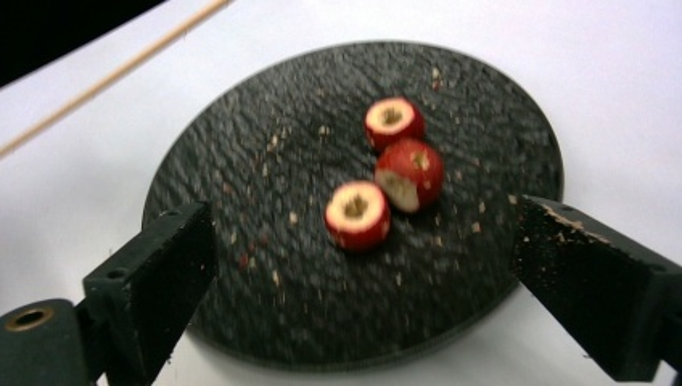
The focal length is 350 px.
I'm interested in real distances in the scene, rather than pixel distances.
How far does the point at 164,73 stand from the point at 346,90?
0.21m

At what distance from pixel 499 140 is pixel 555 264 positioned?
4.00 inches

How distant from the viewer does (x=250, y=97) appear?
23.5cm

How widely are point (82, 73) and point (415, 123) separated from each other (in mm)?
374

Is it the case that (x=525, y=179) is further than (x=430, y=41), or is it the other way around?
(x=430, y=41)

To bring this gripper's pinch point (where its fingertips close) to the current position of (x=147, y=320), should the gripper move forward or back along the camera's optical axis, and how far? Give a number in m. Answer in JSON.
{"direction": "back", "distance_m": 0.049}

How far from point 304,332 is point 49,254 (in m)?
0.19

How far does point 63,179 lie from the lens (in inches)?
10.31

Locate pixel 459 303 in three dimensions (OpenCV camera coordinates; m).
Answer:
(0.042, 0.039, 0.124)

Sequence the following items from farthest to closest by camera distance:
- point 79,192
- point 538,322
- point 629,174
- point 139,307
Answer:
point 79,192
point 629,174
point 538,322
point 139,307

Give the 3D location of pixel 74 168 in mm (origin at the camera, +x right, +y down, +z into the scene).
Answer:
(-205, -19, 268)

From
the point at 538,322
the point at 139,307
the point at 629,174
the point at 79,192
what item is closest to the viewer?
the point at 139,307

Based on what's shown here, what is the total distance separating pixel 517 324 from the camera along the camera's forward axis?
13.4 cm

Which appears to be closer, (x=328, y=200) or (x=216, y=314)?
(x=216, y=314)

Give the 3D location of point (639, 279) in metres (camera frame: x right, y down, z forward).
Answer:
(0.051, 0.015, 0.059)

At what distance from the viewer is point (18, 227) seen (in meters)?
0.24

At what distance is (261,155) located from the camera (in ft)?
0.69

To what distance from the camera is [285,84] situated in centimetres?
23.7

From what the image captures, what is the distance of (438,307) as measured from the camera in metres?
0.12

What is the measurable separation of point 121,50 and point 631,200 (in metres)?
0.46

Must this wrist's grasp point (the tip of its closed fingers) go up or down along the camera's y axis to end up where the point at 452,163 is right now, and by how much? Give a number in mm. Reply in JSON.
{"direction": "up", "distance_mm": 21}

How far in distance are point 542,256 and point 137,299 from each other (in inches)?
3.41

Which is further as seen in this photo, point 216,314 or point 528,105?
point 528,105

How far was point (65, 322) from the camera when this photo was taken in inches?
2.11

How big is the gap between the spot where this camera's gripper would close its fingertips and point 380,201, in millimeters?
38

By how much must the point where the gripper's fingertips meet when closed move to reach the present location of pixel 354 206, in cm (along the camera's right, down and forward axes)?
(-0.3, 0.0, 4.2)

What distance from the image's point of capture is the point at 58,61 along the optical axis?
393mm
